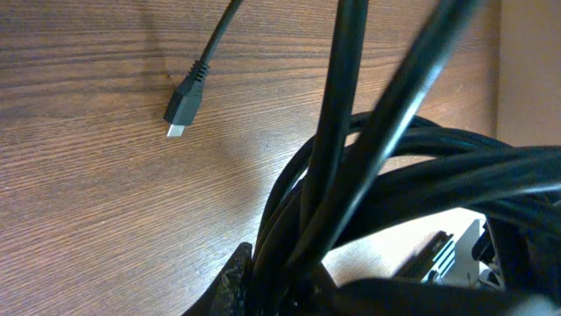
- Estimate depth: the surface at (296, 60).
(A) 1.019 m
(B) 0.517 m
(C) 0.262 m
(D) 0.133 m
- (C)
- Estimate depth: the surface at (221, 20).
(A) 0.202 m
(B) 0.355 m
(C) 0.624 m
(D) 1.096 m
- (A)
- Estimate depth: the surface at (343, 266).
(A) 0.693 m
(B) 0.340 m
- (B)
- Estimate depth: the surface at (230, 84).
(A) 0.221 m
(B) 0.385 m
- (A)
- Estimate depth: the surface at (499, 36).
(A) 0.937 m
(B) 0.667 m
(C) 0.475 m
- (B)
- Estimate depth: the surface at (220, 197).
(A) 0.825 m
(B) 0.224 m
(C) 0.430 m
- (B)
